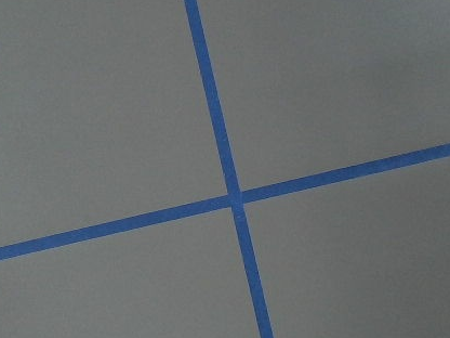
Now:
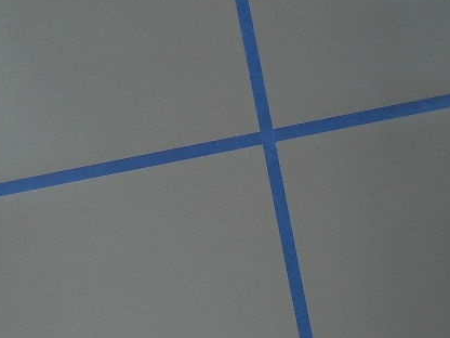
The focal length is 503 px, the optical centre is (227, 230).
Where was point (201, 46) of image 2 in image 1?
[169, 115]
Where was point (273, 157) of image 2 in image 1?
[241, 218]
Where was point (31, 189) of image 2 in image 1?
[9, 256]
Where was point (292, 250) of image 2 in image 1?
[263, 307]
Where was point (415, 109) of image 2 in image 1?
[375, 169]
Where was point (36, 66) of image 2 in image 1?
[11, 138]
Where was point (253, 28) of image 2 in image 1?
[218, 97]
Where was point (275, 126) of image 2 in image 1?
[242, 188]
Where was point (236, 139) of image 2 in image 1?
[205, 202]
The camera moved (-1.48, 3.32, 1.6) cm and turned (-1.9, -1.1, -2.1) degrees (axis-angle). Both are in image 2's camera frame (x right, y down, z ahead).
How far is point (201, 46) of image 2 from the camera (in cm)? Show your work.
Same point in image 1: (169, 115)
Lens distortion: small
With the camera's turn undone = (169, 115) rotated by (1.9, 1.1, 2.1) degrees = (183, 96)
Disparity in y = 96 - 46 = 50 px
Pixels from centre = 96 - 230 = -134 px
Depth = (focal length * move down - pixels from centre * move ahead) / disparity = (503 * 3.32 - (-134) * 1.6) / 50 = (1669.96 - (-214.4)) / 50 = 1884.36 / 50 = 37.7 cm
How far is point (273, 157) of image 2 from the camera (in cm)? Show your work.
Same point in image 1: (241, 218)
Lens distortion: small
With the camera's turn undone = (241, 218) rotated by (1.9, 1.1, 2.1) degrees = (251, 202)
Disparity in y = 202 - 157 = 45 px
Pixels from centre = 202 - 230 = -28 px
Depth = (focal length * move down - pixels from centre * move ahead) / disparity = (503 * 3.32 - (-28) * 1.6) / 45 = (1669.96 - (-44.8)) / 45 = 1714.76 / 45 = 38.1 cm
